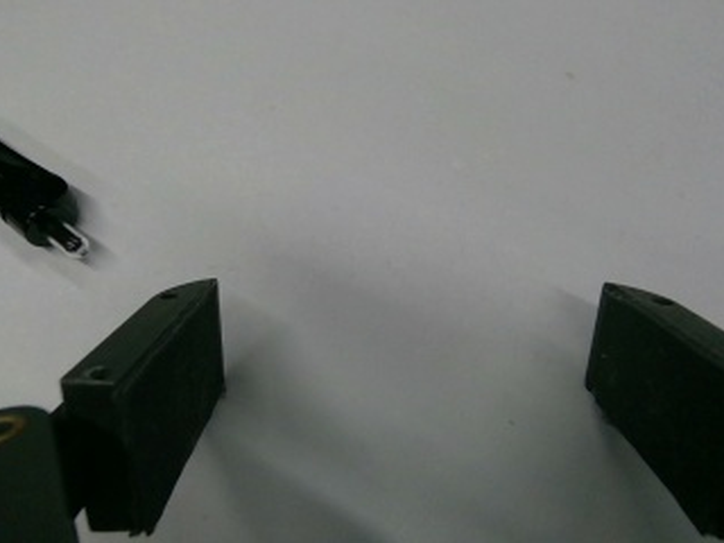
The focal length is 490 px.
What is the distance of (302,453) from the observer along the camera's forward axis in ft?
0.312

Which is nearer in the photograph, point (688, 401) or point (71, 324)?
point (688, 401)

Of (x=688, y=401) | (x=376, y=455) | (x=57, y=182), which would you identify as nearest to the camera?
(x=688, y=401)

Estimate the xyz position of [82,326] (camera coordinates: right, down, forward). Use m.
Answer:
(-0.062, 0.012, 0.108)

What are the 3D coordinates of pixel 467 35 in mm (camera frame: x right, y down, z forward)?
(34, -76, 158)

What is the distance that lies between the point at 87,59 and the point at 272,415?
129 mm

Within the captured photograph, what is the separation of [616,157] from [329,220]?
0.080 meters

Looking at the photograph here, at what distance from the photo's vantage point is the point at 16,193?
0.113 m

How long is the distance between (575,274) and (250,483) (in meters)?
0.084

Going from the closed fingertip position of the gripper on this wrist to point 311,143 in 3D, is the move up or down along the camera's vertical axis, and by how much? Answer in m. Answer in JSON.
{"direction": "up", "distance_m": 0.042}

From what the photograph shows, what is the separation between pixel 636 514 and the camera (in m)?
0.090

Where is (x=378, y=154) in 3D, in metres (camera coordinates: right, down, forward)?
(0.005, -0.031, 0.133)

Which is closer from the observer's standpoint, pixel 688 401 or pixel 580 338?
pixel 688 401

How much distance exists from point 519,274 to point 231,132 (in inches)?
3.38

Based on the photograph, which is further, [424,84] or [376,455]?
[424,84]

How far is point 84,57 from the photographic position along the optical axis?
0.501ft

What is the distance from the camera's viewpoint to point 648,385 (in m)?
0.075

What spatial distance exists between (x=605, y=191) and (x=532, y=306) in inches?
1.62

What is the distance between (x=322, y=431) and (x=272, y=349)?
20 mm

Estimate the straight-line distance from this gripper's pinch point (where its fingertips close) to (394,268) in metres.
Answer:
0.008

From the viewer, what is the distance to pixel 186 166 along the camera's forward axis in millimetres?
131

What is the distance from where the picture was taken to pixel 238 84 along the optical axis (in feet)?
0.480

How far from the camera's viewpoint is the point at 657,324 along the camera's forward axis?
2.87 inches

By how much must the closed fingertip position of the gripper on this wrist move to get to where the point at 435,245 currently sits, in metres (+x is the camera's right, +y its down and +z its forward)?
(0.010, -0.013, 0.006)

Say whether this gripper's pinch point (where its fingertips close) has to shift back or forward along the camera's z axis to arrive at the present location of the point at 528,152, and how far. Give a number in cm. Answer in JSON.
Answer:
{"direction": "forward", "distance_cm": 2.1}

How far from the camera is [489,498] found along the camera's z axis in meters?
0.092

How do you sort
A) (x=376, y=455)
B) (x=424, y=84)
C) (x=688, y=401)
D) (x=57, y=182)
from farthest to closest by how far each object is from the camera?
(x=424, y=84)
(x=57, y=182)
(x=376, y=455)
(x=688, y=401)
